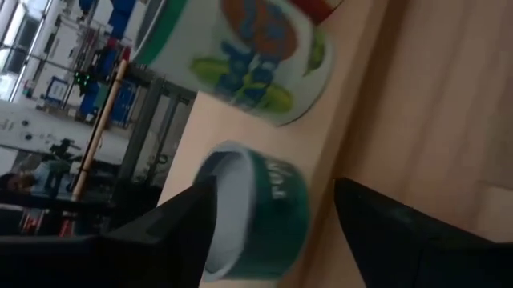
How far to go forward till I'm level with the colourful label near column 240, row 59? 2.1 centimeters
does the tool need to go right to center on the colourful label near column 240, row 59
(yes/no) no
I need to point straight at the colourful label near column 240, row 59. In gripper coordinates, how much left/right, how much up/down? 1.8 centimeters to the left, 5.3 centimeters up
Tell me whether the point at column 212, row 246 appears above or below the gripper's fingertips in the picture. below
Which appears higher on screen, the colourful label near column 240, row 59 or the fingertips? the colourful label near column 240, row 59
